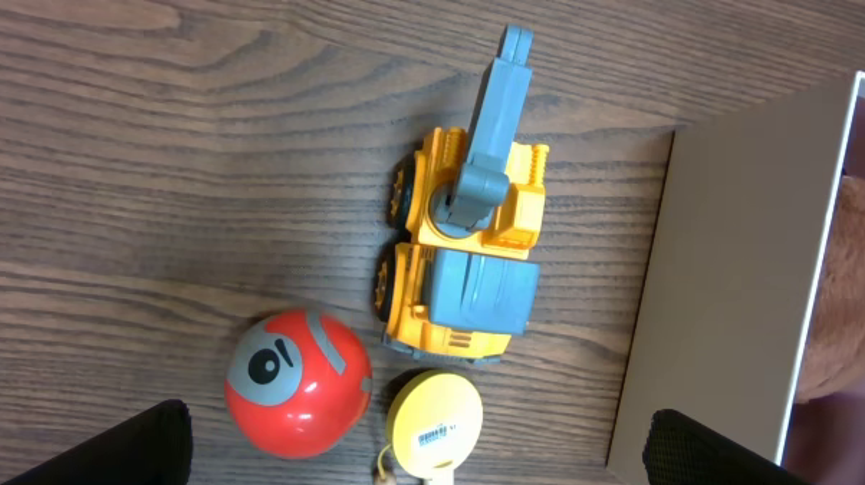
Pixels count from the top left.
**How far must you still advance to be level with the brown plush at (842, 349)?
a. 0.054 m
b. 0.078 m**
b

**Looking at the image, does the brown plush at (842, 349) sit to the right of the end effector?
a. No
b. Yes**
b

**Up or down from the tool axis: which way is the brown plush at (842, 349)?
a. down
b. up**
a

